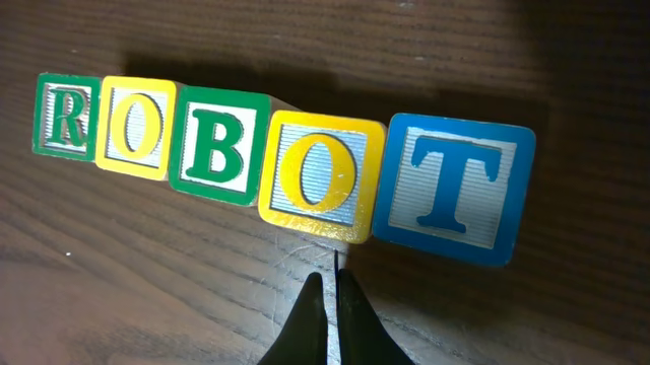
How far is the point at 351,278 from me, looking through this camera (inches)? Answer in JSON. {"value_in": 3.4}
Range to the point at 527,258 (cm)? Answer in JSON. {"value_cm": 9.5}
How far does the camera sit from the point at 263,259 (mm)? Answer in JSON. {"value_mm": 122}
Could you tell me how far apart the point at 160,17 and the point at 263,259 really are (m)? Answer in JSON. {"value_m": 0.107}
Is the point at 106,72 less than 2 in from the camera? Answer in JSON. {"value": false}
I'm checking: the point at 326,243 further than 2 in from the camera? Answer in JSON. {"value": true}
